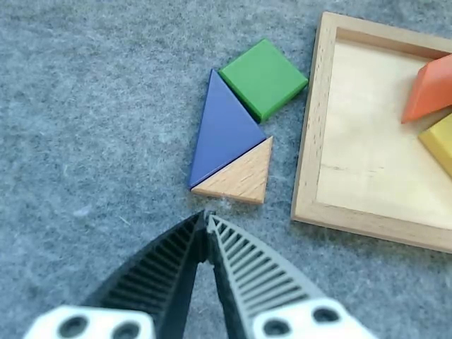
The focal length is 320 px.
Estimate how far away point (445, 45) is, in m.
0.179
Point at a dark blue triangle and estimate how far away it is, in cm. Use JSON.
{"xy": [222, 130], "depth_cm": 15.2}
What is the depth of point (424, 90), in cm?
17.0
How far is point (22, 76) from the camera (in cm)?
15.5
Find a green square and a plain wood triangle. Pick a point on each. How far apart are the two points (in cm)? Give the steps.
Green square: pixel (263, 77), depth ≈ 16.1 cm
Plain wood triangle: pixel (240, 179), depth ≈ 14.6 cm
Offset in the image plane ≈ 5.2 cm
Depth offset = 16.1 − 14.6 = 1.5 cm
Distance = √(offset in the image plane² + depth offset²) = √(5.2² + 1.5²) = 5.4 cm
